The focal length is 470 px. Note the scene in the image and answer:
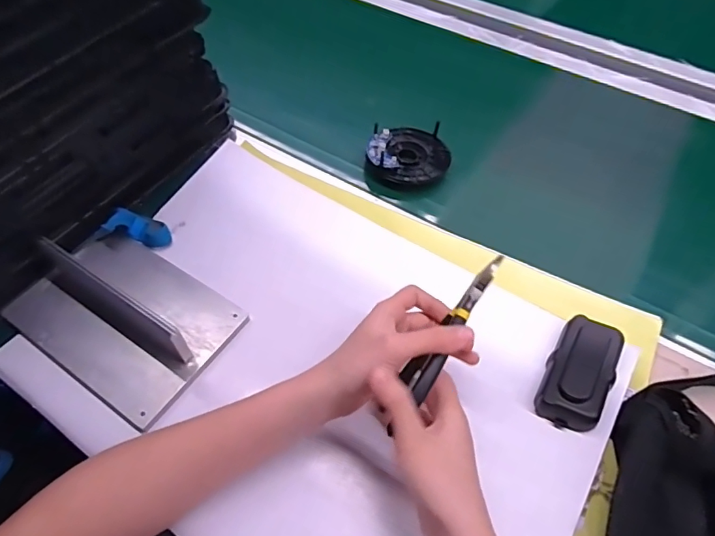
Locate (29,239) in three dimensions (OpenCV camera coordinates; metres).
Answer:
(-0.321, -0.027, 0.437)

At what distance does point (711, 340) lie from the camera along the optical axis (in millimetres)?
489

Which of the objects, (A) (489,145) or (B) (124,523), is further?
(A) (489,145)

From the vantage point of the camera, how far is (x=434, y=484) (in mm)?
288

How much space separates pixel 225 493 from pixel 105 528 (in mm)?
86

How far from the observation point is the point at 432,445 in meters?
0.30

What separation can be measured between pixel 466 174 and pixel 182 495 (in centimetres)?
53.9

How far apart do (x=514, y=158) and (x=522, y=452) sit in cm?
43.6

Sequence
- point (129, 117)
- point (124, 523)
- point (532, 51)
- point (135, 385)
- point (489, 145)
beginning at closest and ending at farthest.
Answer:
1. point (124, 523)
2. point (135, 385)
3. point (129, 117)
4. point (489, 145)
5. point (532, 51)

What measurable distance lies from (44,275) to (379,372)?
0.38 meters

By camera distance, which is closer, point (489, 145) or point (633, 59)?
point (489, 145)

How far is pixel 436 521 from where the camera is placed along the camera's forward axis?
285mm

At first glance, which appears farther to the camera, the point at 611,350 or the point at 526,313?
the point at 526,313

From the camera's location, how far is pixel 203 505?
0.34 metres

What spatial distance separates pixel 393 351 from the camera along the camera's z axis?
1.054ft

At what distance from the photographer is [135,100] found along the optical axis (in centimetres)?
46.7

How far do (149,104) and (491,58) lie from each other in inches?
20.41

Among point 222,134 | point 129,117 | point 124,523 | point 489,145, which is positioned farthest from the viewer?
point 489,145

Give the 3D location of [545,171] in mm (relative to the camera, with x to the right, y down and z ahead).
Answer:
(262, -133, 691)

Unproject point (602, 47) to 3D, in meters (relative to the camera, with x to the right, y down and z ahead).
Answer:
(0.385, -0.345, 0.801)

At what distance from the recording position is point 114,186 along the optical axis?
50.0cm

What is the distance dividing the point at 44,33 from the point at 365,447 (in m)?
0.42

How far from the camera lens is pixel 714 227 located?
2.605 ft
